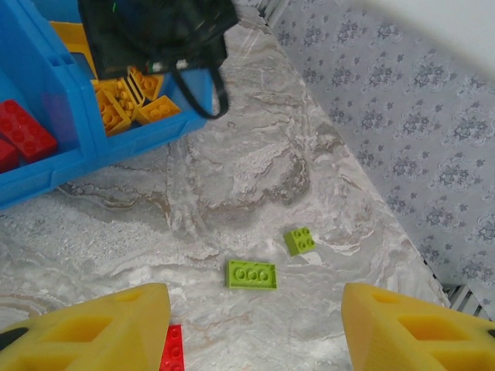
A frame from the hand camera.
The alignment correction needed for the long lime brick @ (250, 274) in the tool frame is 0.004 m left and 0.183 m down.
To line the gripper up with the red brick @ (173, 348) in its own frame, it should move 0.075 m left and 0.186 m down.
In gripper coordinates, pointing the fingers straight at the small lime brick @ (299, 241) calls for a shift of 0.061 m right and 0.172 m down.
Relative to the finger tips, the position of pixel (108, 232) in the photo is higher.
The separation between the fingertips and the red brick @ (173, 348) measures 0.232 m.
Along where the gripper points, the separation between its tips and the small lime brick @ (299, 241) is 0.269 m.
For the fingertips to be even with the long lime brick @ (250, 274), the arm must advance 0.215 m.
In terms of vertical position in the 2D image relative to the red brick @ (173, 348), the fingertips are further up.
